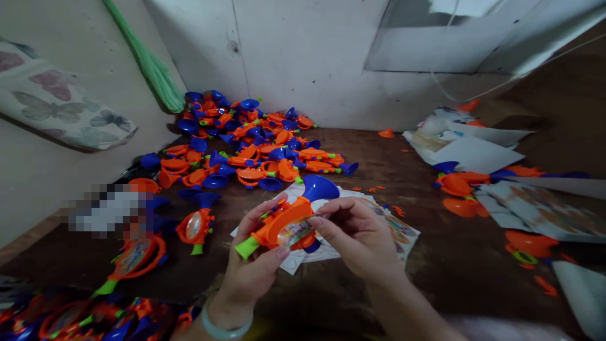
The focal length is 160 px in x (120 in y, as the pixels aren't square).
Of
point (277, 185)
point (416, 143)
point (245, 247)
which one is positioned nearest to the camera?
point (245, 247)

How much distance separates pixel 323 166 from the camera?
519 mm

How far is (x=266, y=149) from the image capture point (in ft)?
1.793

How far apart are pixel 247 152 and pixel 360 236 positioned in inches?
17.90

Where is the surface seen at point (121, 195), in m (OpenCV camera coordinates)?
(-0.528, 0.096, 0.404)

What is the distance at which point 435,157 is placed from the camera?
2.145ft

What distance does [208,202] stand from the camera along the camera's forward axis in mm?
376

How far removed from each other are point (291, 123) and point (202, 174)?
1.369ft

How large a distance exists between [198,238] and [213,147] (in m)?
0.480

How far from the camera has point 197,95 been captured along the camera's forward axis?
1.978 feet

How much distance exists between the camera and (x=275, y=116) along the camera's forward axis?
0.696 metres

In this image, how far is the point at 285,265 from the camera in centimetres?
31.4

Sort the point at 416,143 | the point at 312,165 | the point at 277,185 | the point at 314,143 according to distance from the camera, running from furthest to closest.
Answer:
the point at 416,143, the point at 314,143, the point at 312,165, the point at 277,185

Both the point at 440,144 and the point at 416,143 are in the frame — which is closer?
the point at 440,144

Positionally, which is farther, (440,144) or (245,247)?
(440,144)

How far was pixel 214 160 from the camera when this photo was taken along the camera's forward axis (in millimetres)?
451

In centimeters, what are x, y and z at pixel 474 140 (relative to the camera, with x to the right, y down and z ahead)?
(55.6, -13.4, 58.4)

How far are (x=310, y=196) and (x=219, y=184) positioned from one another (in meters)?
0.318

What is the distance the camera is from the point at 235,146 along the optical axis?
59.2 cm

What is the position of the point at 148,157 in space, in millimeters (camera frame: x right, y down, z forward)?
(-515, -55, 468)

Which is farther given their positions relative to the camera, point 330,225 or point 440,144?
point 440,144

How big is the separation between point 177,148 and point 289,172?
1.424 ft

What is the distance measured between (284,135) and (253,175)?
0.274 metres
